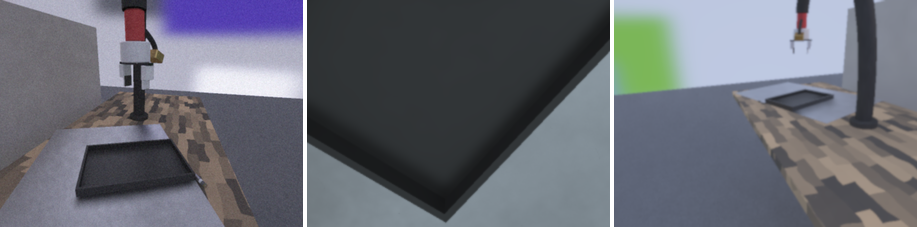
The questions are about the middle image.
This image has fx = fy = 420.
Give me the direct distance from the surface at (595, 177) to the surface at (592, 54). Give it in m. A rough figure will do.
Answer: 0.12 m
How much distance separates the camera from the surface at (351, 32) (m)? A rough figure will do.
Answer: 0.29 m
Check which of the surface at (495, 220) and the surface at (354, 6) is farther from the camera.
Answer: the surface at (495, 220)
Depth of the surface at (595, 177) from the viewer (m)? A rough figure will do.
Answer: 0.35 m
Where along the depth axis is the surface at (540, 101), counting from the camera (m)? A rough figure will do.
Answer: 0.31 m
